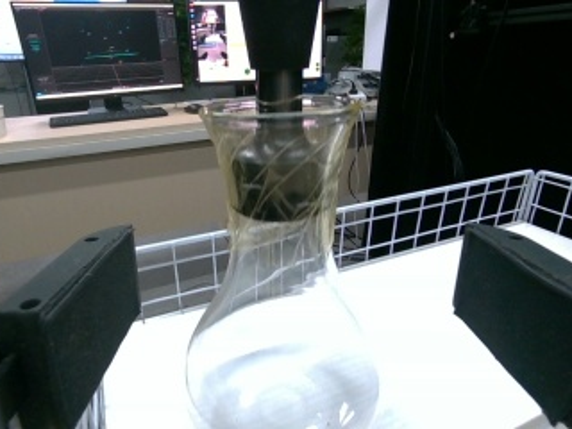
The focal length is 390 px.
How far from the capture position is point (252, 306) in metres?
0.142

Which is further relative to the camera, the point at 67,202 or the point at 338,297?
the point at 67,202

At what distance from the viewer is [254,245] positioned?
13.6cm

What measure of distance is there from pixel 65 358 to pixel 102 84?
5.534 ft

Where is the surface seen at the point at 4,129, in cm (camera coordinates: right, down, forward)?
(-92.1, -27.8, 121.3)

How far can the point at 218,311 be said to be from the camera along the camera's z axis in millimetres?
152

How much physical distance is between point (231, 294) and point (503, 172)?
1.296 m

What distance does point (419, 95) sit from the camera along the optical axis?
1.263m

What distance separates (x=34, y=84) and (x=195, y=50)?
63.4 centimetres

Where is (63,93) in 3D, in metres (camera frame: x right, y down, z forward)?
(-0.861, -0.467, 1.449)

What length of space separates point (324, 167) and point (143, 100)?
70.28 inches

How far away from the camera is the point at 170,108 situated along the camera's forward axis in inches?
64.56

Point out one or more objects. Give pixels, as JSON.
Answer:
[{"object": "glass flask", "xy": [281, 340]}]

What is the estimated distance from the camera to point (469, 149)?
1.314 metres

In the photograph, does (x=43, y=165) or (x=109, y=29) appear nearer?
(x=43, y=165)

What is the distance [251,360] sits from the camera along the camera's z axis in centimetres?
14.1

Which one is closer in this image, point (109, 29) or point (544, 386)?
point (544, 386)

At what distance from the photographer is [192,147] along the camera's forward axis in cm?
139.5
